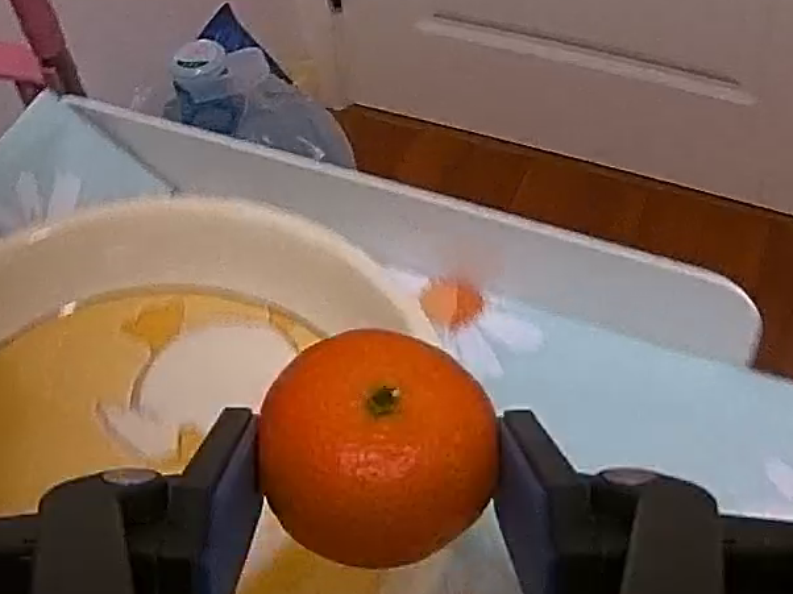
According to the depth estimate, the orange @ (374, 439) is 12.4 cm from the camera.
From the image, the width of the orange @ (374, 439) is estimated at 3.2 cm.
